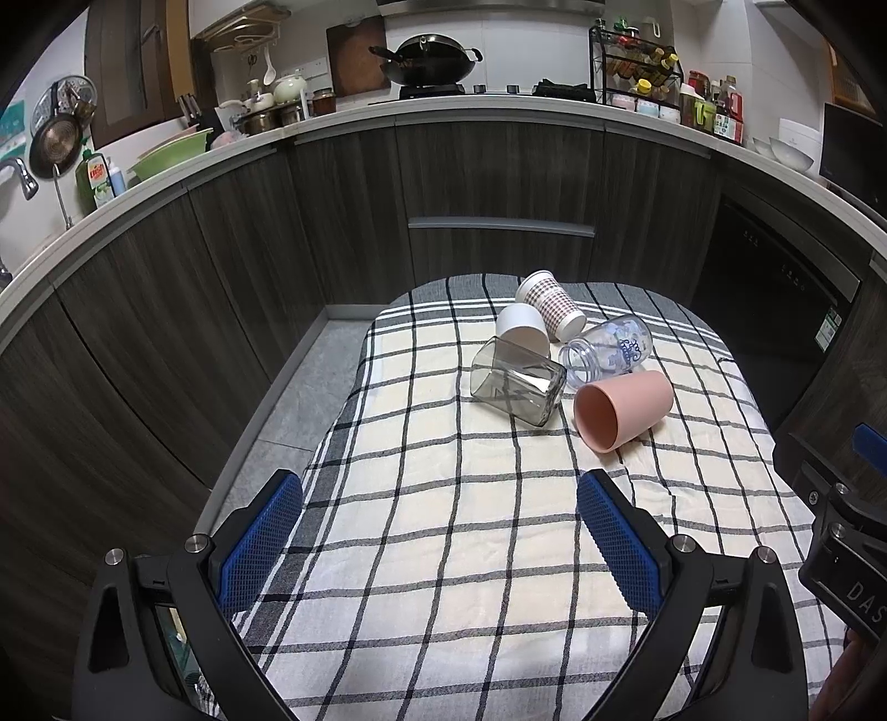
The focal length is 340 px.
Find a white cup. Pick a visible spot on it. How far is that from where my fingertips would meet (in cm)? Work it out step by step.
Where the fingertips would meet: pixel (440, 464), depth ~ 13.1 cm
White cup: pixel (521, 330), depth ~ 39.8 cm
Forward = object depth - fingertip depth = 39.8 - 13.1 = 26.7 cm
Right of the fingertips ~ 9.7 cm
Down from the fingertips ~ -9.0 cm
Straight-line distance = sqrt(forward**2 + right**2 + down**2) = sqrt(26.7**2 + 9.7**2 + (-9.0)**2) = 29.8 cm
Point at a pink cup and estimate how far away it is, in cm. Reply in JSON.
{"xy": [623, 411], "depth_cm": 29.4}
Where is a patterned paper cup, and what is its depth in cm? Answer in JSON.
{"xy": [549, 305], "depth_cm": 44.9}
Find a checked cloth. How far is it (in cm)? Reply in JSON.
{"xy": [443, 544], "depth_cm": 28.2}
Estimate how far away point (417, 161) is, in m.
0.875
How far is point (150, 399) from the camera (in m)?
0.544
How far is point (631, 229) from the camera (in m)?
0.881
